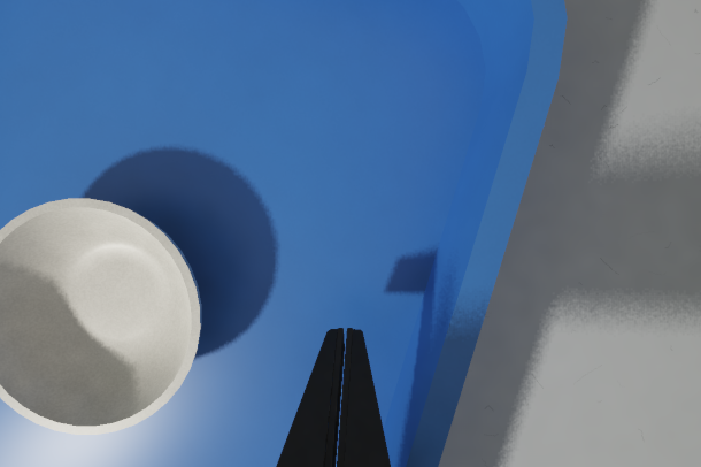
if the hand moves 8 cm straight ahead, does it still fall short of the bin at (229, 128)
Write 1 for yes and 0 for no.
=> 0
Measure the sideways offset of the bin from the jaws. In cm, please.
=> 4.6 cm left
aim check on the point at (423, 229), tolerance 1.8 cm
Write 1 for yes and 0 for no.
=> 0
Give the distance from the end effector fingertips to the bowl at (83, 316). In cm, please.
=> 10.3 cm
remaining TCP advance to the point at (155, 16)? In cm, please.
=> 7.9 cm
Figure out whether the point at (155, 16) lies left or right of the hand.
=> left
